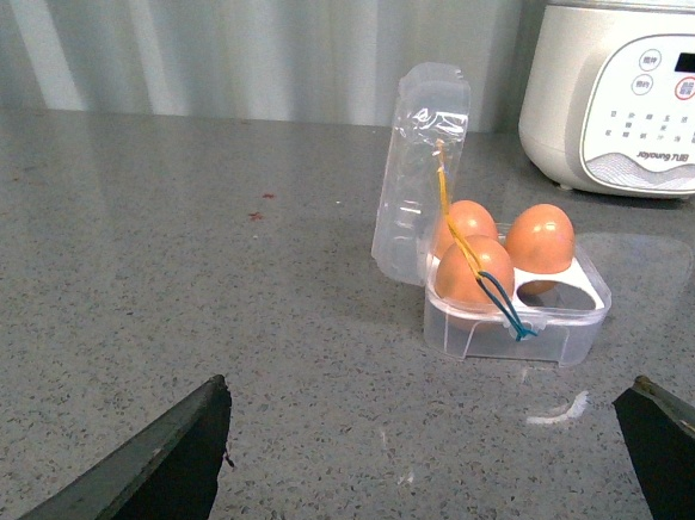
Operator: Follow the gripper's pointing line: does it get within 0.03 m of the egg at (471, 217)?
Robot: no
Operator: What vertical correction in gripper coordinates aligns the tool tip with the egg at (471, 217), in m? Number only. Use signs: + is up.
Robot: -0.032
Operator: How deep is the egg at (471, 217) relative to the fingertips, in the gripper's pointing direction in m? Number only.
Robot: 0.186
